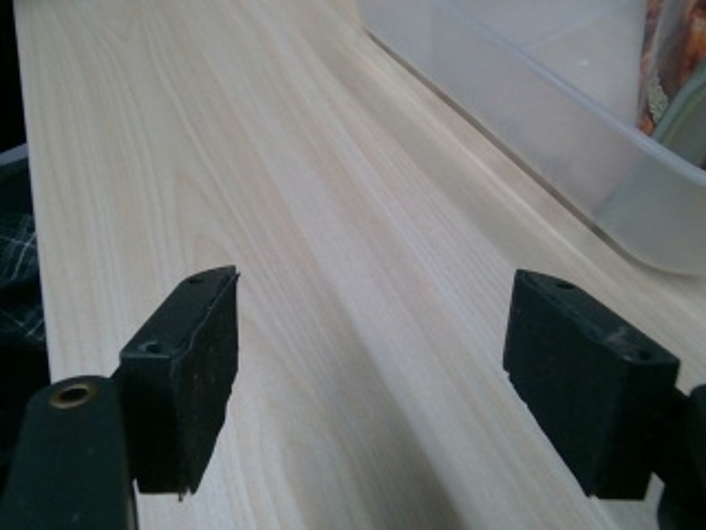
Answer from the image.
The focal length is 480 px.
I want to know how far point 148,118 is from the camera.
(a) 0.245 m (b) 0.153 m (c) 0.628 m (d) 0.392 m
a
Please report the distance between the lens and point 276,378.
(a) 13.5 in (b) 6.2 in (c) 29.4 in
b
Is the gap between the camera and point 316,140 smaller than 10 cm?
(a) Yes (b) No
b
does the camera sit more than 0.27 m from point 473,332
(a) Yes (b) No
b
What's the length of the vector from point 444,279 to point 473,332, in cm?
2.2 cm
